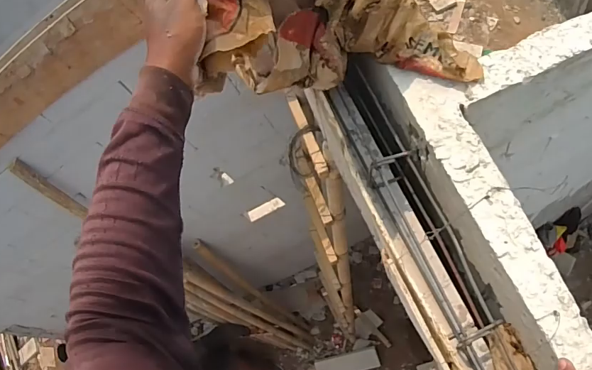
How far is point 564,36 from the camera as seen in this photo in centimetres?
63.1

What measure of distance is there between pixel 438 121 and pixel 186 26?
1.405ft

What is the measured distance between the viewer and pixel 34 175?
163.6cm

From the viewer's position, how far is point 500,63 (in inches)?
25.75

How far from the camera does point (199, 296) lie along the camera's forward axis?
3.003 m

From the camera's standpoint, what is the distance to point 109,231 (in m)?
0.337

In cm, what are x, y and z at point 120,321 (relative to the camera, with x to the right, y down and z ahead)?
(-14.3, 10.6, 31.5)

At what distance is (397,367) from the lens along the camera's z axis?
164.51 inches

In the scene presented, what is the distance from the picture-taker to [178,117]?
1.285 ft

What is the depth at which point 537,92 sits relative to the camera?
2.247 ft

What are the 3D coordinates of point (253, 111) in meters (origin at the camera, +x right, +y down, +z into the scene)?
(-0.201, -0.332, 2.010)

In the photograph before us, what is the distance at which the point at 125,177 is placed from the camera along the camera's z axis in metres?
0.354

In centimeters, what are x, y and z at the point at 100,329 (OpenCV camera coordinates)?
(-15.6, 11.0, 30.1)

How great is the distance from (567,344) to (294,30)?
0.637 m
